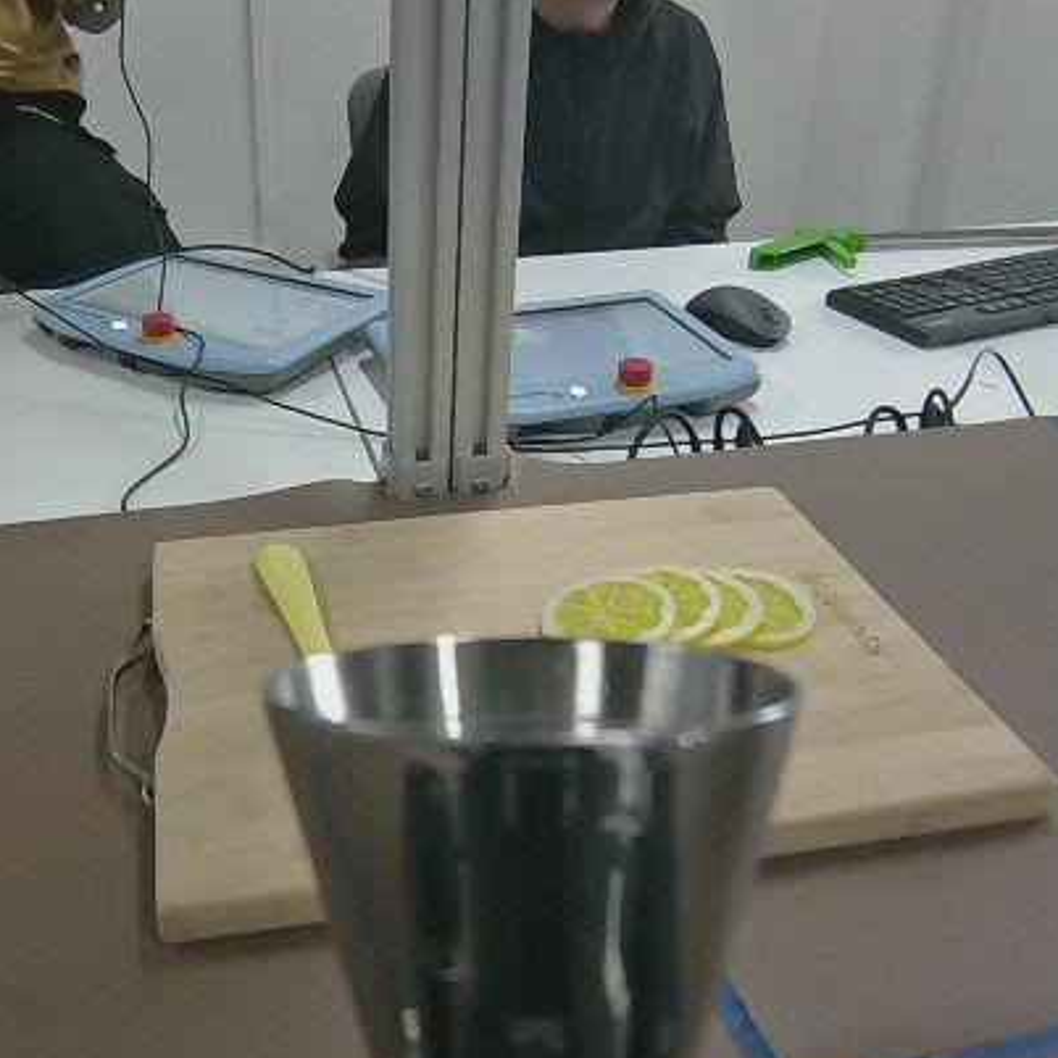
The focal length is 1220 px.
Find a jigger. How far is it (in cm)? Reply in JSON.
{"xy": [535, 814], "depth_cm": 9.7}
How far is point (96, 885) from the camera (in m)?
0.43
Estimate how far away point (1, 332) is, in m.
1.18
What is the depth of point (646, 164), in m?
1.66
